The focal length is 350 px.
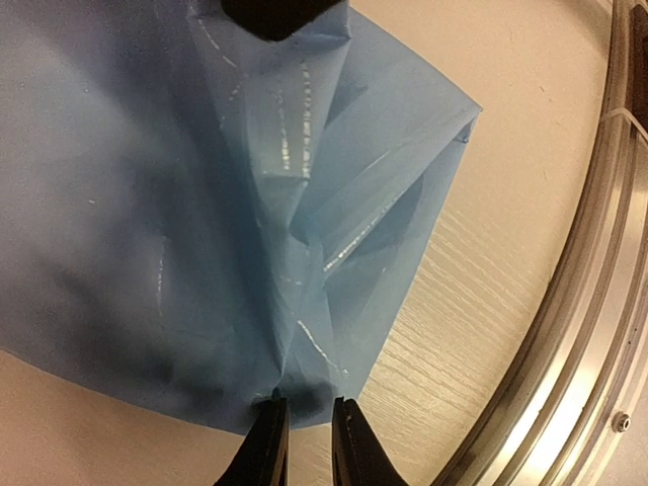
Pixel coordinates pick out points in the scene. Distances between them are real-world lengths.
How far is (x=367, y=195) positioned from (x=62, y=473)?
171 mm

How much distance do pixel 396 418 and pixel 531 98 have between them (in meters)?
0.169

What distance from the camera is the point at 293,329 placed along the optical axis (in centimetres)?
11.4

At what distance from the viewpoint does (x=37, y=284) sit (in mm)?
102

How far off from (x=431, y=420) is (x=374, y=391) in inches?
1.15

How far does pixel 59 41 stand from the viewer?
0.114 metres

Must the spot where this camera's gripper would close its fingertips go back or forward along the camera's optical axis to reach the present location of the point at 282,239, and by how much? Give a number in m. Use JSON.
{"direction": "forward", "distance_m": 0.023}

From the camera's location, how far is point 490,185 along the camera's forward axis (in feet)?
0.446

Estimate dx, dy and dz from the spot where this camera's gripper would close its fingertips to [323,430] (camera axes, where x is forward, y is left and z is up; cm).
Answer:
(1.8, -0.3, -1.9)

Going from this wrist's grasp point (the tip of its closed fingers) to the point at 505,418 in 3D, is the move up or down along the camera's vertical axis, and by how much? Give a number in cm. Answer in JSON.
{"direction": "down", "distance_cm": 2.4}

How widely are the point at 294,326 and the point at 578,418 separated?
14.2cm

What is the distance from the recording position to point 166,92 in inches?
4.75

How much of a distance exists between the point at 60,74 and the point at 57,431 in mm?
152

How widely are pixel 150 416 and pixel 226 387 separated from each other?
3.2 cm

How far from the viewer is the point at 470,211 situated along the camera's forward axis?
13.3cm

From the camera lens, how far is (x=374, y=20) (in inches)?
5.56

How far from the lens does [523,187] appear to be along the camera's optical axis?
13.9 cm

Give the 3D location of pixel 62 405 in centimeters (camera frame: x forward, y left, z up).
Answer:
(9.8, 9.8, -6.6)

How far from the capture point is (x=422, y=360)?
0.121 m

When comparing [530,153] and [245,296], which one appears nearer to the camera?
[245,296]

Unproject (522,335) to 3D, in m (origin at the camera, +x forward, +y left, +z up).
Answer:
(0.128, -0.091, -0.043)

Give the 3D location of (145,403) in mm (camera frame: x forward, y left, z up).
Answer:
(104, 61, -60)

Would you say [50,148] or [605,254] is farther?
[605,254]

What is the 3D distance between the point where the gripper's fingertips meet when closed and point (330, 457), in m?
0.031
